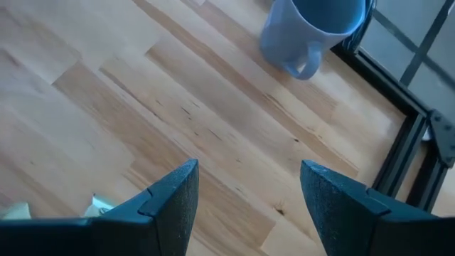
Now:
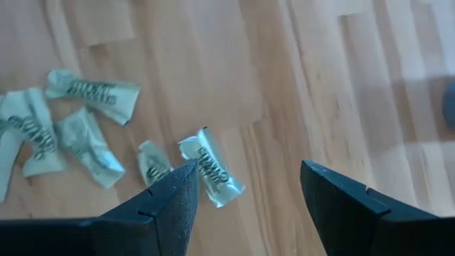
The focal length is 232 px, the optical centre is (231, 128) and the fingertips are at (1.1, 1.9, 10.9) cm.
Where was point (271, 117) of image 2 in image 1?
[142, 152]
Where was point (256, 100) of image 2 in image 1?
[121, 149]
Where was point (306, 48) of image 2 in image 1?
[135, 90]
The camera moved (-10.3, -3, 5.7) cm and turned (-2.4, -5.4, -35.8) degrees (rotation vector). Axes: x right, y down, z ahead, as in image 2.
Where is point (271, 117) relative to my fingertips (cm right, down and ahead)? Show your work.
Match in image 1: (142, 152)
Lens distortion: small
With the camera's turn undone = (142, 152) rotated by (2.4, 5.4, 35.8) degrees = (170, 94)
Disparity in x = 170 − 271 = -101 px
Pixels from centre = 170 − 231 = -61 px
Depth = (focal length × move right − pixels from centre × move ahead) ÷ disparity = (232 × (-10.3) − (-61) × 5.7) ÷ (-101) = (-2389.6 − (-347.7)) ÷ (-101) = -2041.9 ÷ (-101) = 20.2 cm
Right of the camera = (x − centre x) × depth ÷ focal length = (271 − 231) × 20.2 ÷ 232 = 3.5 cm
Down from the camera = (y − centre y) × depth ÷ focal length = (117 − 128) × 20.2 ÷ 232 = -1.0 cm
From the fingertips = (right, down, depth) − fingertips = (3.5, -1.0, 20.2) − (1.1, 1.9, 10.9) = (2.4, -2.9, 9.3) cm
Would the fingertips close on that exact spot? no
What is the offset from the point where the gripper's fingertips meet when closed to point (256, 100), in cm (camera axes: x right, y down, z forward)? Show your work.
Match in image 1: (121, 149)
Lens distortion: small
With the camera's turn undone = (121, 149) rotated by (2.4, 5.4, 35.8) degrees = (156, 80)
Disparity in x = 156 − 256 = -100 px
Pixels from centre = 156 − 231 = -75 px
Depth = (focal length × move right − pixels from centre × move ahead) ÷ disparity = (232 × (-10.3) − (-75) × 5.7) ÷ (-100) = (-2389.6 − (-427.5)) ÷ (-100) = -1962.1 ÷ (-100) = 19.6 cm
Right of the camera = (x − centre x) × depth ÷ focal length = (256 − 231) × 19.6 ÷ 232 = 2.1 cm
Down from the camera = (y − centre y) × depth ÷ focal length = (100 − 128) × 19.6 ÷ 232 = -2.4 cm
From the fingertips = (right, down, depth) − fingertips = (2.1, -2.4, 19.6) − (1.1, 1.9, 10.9) = (1.0, -4.3, 8.7) cm
Would the fingertips close on that exact spot? no
